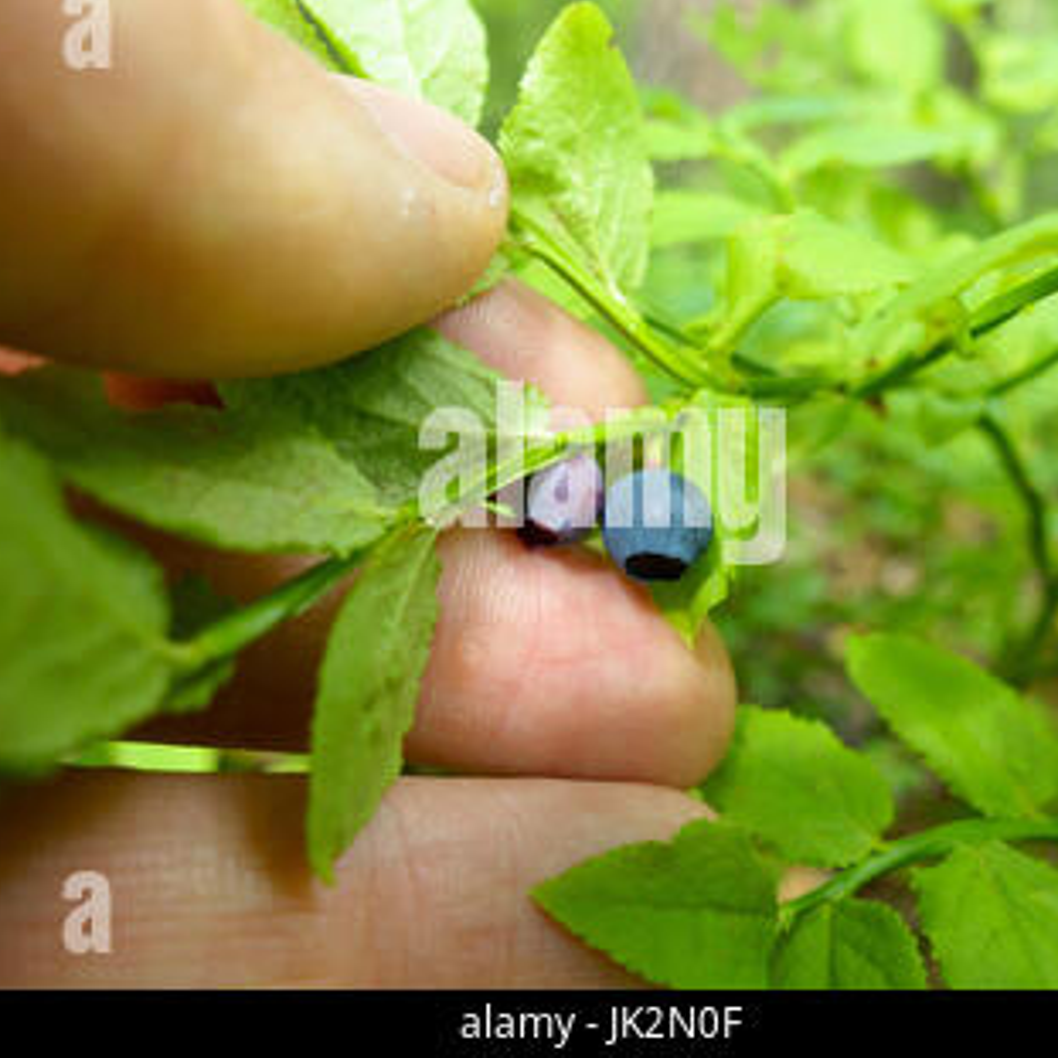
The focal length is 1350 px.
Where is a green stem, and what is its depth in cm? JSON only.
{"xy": [933, 352], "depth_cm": 9.8}
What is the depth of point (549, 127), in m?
0.100
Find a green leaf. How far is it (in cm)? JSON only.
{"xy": [199, 467], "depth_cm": 8.2}
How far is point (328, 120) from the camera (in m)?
0.089
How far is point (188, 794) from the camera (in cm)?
11.0
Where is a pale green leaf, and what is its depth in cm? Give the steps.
Pixel: (369, 688)
Endpoints: (321, 879), (413, 525)
Size in the image = √((413 - 321)² + (879 - 525)²) = 366 px
Actual size ≈ 2.3 cm
Depth = focal length × actual size / size in the image = 1350 × 2.3 / 366 = 8.5 cm
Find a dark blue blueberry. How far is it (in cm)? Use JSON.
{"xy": [658, 525], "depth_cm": 9.7}
